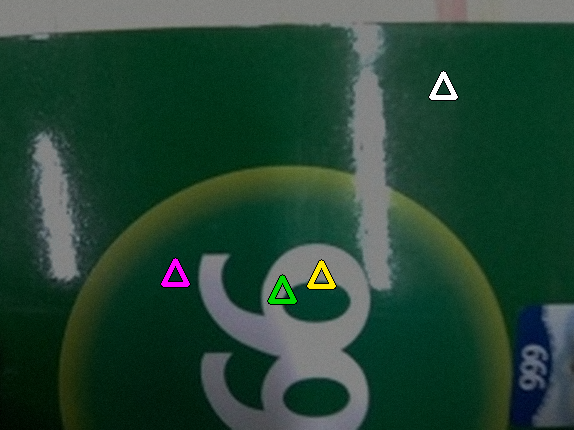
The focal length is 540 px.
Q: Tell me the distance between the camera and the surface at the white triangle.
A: It's roughly 7 cm from the lens.
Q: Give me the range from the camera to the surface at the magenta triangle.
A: Around 7 cm.
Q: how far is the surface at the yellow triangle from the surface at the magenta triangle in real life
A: Roughly 2 cm in a straight line.
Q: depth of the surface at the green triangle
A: It's 7 cm away.
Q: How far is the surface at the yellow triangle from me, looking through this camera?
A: The depth is 7 cm.
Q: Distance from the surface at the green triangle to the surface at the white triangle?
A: It's about 3 cm.
